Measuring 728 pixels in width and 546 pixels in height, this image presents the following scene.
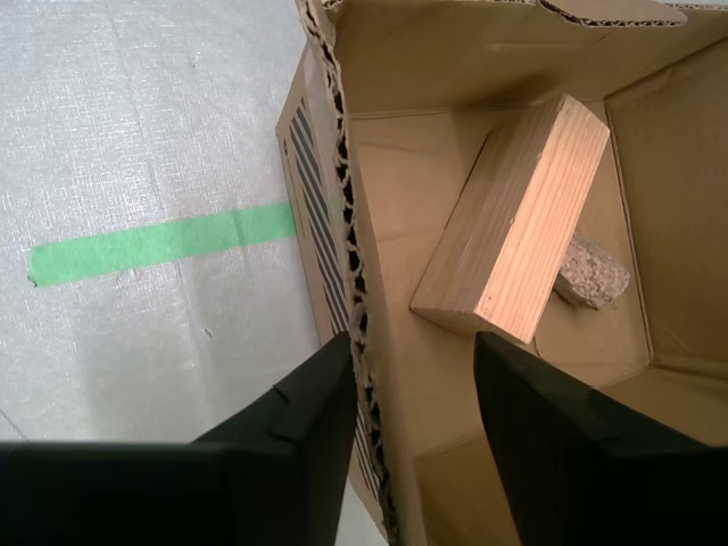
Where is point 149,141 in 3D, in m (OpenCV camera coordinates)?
(-0.110, -0.067, 0.218)

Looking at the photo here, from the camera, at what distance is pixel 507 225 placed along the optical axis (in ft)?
0.671

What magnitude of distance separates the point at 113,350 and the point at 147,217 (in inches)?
2.57

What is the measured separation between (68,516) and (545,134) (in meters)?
0.228

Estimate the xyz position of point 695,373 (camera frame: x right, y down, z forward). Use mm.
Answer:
(209, 63, 285)

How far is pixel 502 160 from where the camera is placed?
24.0 centimetres

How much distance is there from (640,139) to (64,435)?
367mm

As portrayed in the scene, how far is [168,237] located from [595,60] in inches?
9.37

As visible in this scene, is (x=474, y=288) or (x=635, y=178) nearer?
(x=474, y=288)

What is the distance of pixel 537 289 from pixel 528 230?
0.028m

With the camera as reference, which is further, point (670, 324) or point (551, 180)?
point (670, 324)

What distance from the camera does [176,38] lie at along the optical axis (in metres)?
0.224

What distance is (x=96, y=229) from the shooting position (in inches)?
8.18

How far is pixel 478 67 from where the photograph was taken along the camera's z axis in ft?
0.707

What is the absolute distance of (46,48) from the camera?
0.205m

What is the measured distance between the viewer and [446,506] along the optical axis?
0.204m

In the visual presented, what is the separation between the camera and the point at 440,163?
0.869 feet

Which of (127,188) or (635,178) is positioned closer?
(127,188)

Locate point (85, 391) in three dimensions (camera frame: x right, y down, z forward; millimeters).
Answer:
(-132, 53, 203)

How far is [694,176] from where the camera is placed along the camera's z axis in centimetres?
26.3

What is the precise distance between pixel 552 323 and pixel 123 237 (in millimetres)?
250
